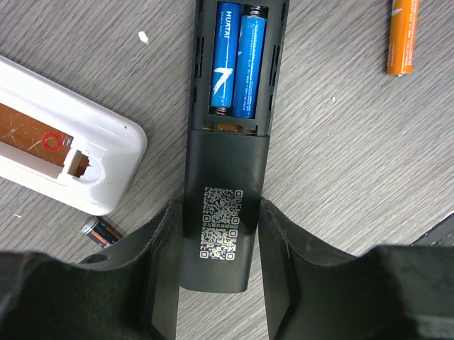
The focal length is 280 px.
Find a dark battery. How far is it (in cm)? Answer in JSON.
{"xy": [96, 228], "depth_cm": 14.5}
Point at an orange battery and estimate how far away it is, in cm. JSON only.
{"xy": [404, 12], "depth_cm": 12.4}
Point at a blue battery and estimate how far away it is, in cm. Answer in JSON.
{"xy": [229, 12], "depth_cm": 11.6}
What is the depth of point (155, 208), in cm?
15.2
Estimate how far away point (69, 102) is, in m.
0.116
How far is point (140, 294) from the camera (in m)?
0.068
